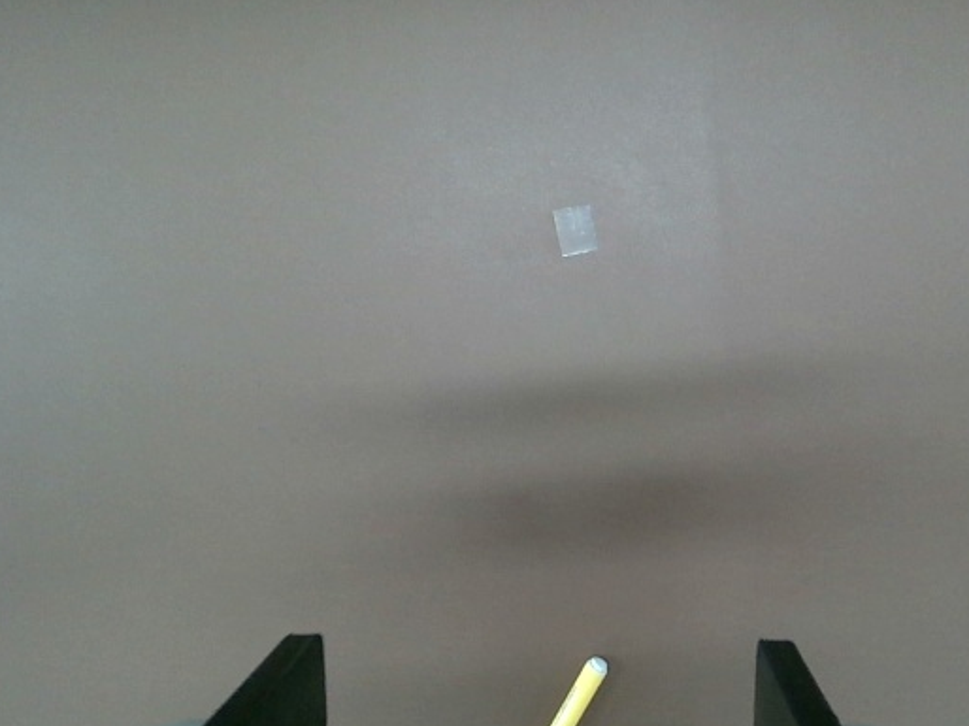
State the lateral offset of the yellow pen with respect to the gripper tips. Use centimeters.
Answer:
Right 1.3 cm.
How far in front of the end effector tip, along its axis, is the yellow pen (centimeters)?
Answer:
33.1 cm.
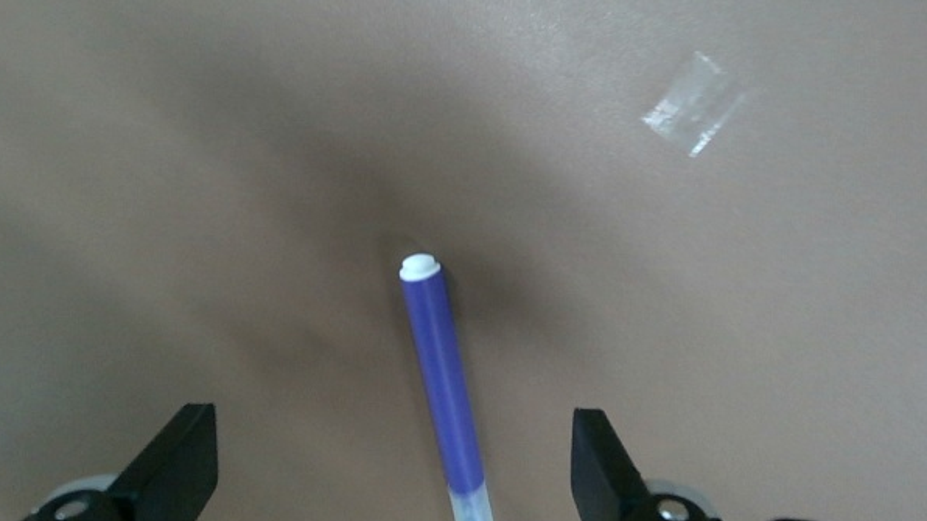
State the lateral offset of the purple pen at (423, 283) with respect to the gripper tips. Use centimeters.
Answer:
Right 0.6 cm.
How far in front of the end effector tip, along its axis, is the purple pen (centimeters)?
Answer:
5.7 cm.
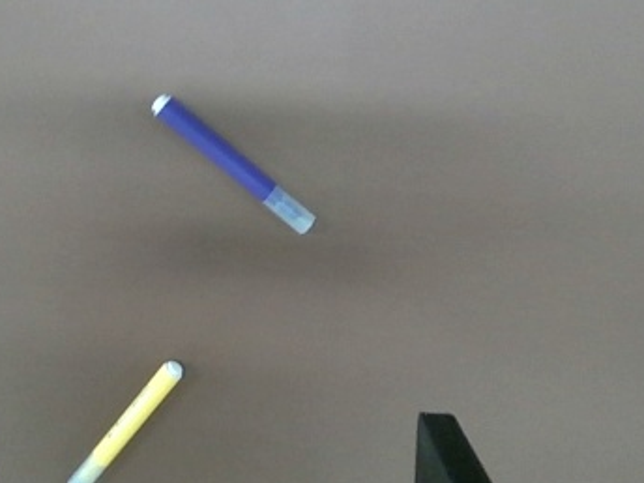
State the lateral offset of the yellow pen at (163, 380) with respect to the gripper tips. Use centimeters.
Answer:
Left 5.3 cm.
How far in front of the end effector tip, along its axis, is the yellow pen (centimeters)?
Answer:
34.5 cm.
